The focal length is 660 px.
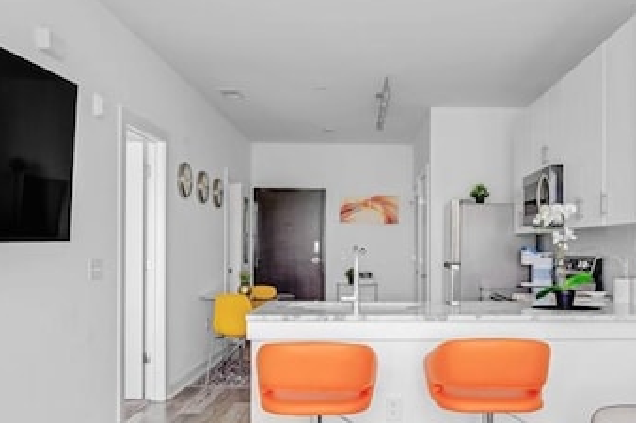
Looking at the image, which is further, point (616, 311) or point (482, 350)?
point (616, 311)

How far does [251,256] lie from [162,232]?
11.8 ft

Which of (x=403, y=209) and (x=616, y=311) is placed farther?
(x=403, y=209)

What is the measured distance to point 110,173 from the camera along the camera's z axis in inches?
168

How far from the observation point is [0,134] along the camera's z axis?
267 centimetres

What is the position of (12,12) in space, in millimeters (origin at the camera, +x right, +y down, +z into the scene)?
(-1372, -900, 3202)

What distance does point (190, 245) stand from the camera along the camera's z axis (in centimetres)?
626

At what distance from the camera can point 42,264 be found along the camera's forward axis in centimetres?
343

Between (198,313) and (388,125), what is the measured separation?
312cm

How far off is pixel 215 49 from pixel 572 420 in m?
3.49

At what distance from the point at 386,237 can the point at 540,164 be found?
4.35 m

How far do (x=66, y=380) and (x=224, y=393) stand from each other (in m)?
2.12

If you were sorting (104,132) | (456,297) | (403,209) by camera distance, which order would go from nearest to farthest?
1. (104,132)
2. (456,297)
3. (403,209)

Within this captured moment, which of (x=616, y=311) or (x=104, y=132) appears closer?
(x=616, y=311)

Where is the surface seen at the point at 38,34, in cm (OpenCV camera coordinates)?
(-133, -85, 338)

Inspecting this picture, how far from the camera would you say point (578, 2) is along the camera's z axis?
3.81m

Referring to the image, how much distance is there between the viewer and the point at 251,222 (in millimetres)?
9055

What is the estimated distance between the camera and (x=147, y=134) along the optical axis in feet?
16.5

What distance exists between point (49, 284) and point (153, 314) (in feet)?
6.56

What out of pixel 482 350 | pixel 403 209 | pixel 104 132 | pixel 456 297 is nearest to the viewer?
pixel 482 350

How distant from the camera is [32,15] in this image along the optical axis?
3376 millimetres

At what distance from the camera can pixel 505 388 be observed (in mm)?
2787

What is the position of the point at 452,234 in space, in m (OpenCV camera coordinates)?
(1.31, 0.22, 6.28)
